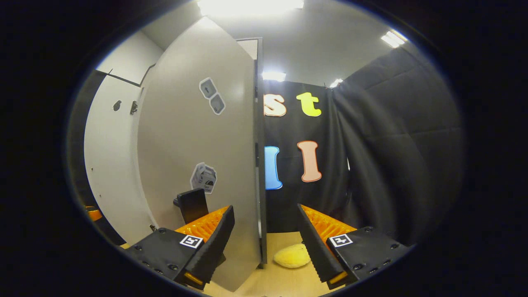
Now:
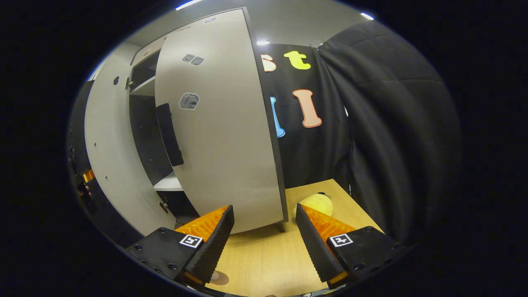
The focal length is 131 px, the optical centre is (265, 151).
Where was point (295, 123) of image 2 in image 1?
[294, 176]
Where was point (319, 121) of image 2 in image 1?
[319, 175]
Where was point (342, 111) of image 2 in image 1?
[344, 165]
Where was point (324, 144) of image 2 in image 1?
[320, 197]
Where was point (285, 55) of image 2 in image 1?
[297, 97]
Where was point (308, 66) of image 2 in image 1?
[319, 112]
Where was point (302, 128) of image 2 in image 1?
[301, 182]
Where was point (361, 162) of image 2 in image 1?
[354, 215]
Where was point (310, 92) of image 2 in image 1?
[315, 144]
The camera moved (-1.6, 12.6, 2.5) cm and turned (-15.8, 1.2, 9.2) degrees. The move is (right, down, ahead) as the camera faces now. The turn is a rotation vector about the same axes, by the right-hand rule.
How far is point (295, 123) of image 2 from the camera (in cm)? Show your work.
Match in image 1: (294, 176)
Lens distortion: too large to triangulate
Depth by eye ≈ 83.5 cm
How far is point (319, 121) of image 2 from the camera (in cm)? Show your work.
Match in image 1: (319, 175)
Lens distortion: too large to triangulate
Depth by eye ≈ 87.9 cm
